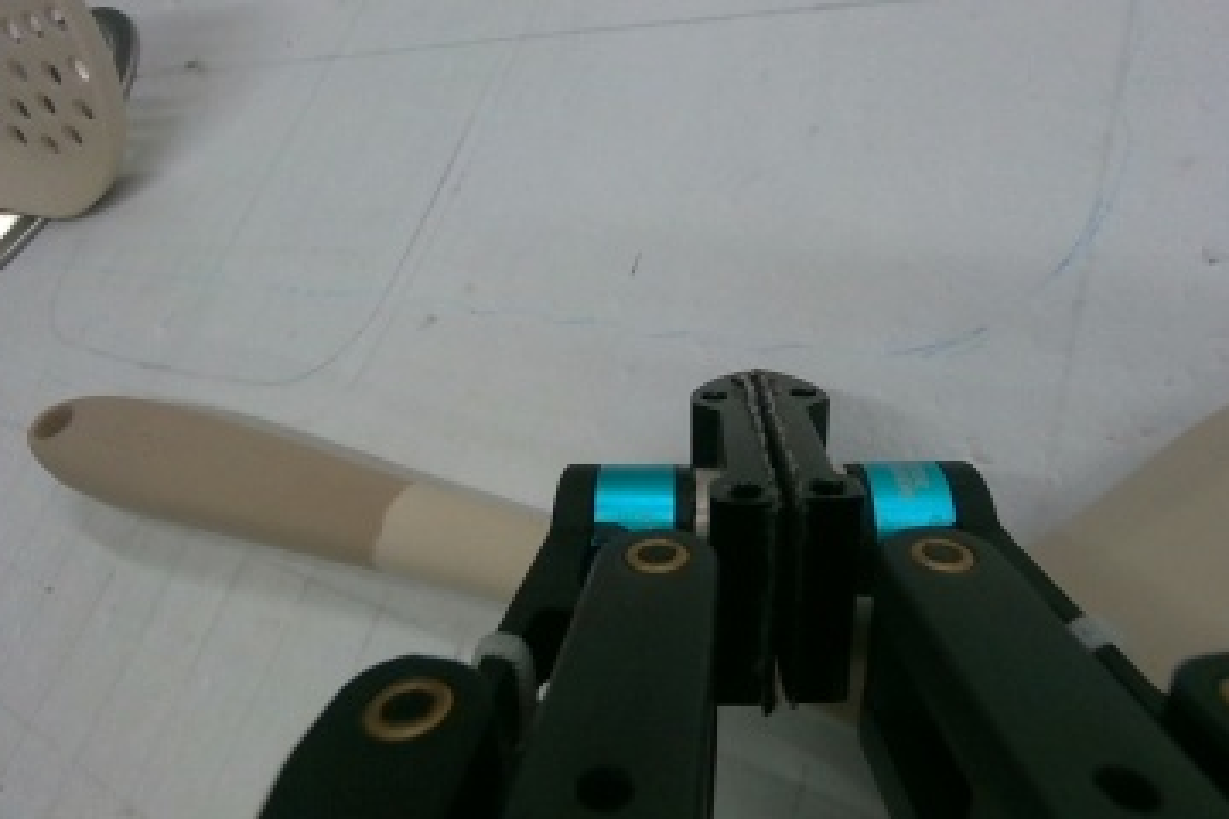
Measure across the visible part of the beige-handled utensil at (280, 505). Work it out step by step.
Physical size ≈ 2.2 cm
Endpoints: (271, 545), (298, 435)
Apparent size = √((298 - 271)² + (545 - 435)²) = 113 px
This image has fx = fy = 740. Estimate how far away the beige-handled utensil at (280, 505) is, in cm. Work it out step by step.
Distance = focal length × physical size / apparent size = 740 × 2.2 / 113 = 14.4 cm
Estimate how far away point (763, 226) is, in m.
0.129
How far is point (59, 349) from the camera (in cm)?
21.0
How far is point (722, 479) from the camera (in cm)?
7.7
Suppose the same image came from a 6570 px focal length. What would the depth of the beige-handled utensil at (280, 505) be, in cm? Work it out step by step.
Distance = focal length × physical size / apparent size = 6570 × 2.2 / 113 = 127.9 cm
